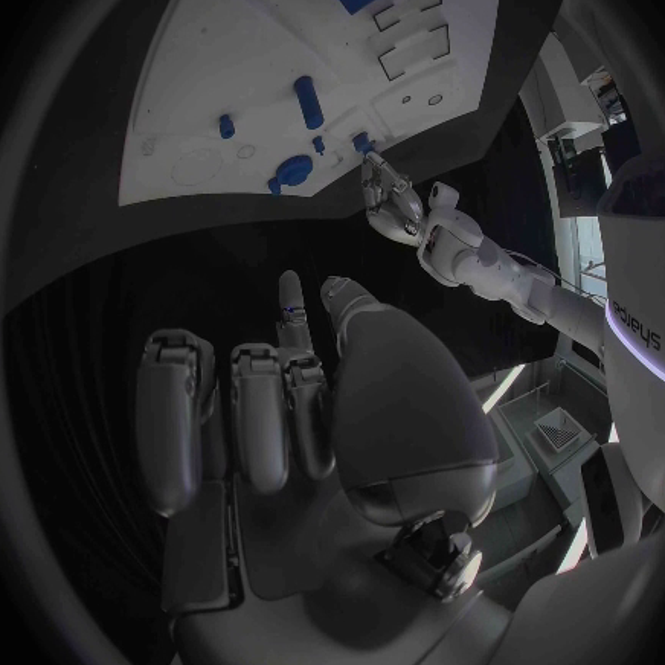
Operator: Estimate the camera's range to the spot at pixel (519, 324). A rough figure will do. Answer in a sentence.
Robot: That's 1039 mm.
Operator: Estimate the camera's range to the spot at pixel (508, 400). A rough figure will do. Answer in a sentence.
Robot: That's 2202 mm.
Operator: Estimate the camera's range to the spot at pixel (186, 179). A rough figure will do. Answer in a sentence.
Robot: That's 189 mm.
